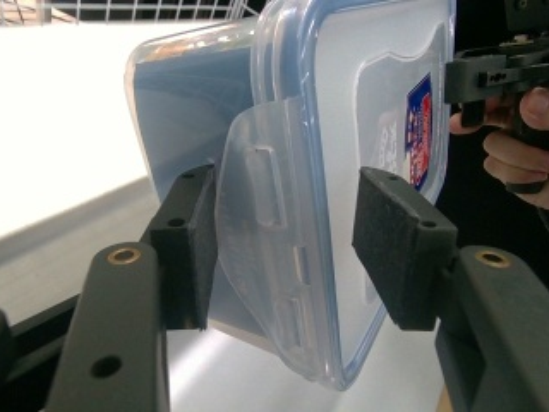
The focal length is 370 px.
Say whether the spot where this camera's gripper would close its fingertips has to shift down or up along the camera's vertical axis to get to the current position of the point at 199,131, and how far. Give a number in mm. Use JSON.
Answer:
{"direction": "up", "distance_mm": 33}

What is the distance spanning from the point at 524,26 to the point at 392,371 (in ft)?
1.14

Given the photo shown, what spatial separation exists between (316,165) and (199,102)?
1.94 inches

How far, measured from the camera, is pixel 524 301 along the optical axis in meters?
0.06

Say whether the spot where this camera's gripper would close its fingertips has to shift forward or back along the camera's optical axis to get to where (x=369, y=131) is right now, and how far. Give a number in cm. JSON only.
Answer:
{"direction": "forward", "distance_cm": 5.5}

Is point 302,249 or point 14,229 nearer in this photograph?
point 302,249

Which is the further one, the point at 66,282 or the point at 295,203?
the point at 66,282

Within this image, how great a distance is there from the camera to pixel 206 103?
0.12 meters

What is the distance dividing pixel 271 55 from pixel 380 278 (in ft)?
0.21

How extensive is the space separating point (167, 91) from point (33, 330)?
3.76 inches

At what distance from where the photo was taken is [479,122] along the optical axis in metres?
0.27

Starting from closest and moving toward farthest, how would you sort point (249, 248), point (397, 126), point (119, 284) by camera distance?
1. point (119, 284)
2. point (249, 248)
3. point (397, 126)

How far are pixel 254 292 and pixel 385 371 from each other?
33.7 cm

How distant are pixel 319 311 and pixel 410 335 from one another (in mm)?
397

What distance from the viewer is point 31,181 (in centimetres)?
38.7

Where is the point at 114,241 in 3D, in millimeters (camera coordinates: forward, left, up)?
(365, 161, -35)

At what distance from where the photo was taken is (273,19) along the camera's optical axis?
0.10m

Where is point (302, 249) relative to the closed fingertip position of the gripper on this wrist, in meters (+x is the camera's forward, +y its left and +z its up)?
(0.002, -0.002, -0.007)

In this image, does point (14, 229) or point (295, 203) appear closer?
point (295, 203)

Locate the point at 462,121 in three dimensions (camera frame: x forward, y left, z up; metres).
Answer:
(0.270, -0.135, 0.061)

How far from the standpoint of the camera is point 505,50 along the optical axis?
25.0 centimetres

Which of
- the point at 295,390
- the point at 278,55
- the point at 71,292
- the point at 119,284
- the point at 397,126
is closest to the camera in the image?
the point at 119,284

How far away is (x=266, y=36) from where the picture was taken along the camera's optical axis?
97 millimetres

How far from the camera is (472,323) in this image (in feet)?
0.21

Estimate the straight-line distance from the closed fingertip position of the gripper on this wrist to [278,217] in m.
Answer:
0.006

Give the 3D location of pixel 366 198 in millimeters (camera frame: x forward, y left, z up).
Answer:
(111, -27, 2)

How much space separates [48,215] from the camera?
14.21 inches
